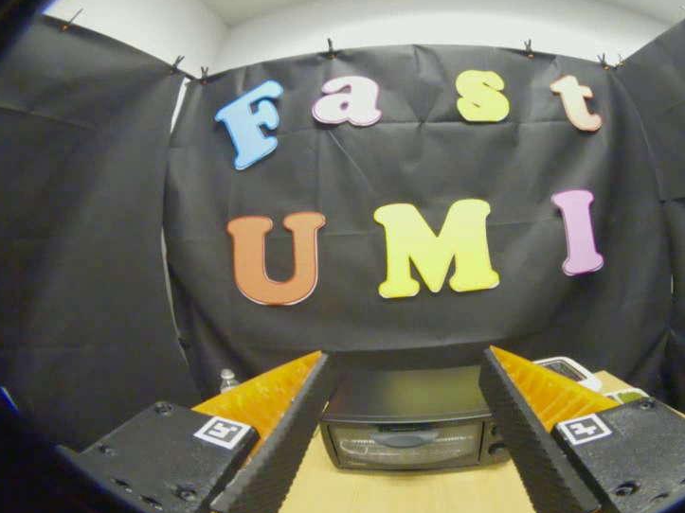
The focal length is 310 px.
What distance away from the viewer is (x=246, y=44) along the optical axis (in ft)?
4.643

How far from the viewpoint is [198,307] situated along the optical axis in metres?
0.909

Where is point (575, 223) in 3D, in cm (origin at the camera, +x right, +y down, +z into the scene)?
(71.8, -10.6, 74.0)

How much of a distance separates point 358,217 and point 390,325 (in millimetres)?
367

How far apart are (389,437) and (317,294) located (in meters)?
0.524

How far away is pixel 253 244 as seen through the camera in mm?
904

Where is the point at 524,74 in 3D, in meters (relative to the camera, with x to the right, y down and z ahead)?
(0.680, -0.834, 0.829)

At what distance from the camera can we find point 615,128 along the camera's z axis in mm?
711

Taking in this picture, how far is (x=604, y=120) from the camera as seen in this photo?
28.75 inches

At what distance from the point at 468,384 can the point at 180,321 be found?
2.948ft

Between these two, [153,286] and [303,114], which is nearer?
[153,286]

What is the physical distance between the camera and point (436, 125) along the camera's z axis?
0.864 meters

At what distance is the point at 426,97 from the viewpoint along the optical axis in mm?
868

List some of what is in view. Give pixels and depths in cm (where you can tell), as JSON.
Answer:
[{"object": "wooden table", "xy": [398, 504]}, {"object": "dark toaster oven", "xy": [407, 428], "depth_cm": 41.0}]

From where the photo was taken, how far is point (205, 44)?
139.8 centimetres

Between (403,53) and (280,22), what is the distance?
4.088 ft

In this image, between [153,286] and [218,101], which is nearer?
[153,286]

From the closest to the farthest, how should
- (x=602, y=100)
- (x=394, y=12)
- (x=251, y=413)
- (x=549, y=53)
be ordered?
(x=251, y=413)
(x=602, y=100)
(x=549, y=53)
(x=394, y=12)
